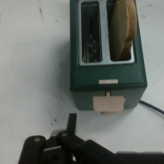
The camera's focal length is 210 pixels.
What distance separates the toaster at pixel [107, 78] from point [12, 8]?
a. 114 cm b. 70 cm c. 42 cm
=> c. 42 cm
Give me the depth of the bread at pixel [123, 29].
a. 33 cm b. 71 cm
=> a. 33 cm
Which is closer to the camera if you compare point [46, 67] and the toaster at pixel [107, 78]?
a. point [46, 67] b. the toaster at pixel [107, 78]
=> b. the toaster at pixel [107, 78]
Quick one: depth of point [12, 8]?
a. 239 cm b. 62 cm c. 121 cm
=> b. 62 cm
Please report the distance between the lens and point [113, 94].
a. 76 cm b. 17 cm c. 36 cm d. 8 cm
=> c. 36 cm
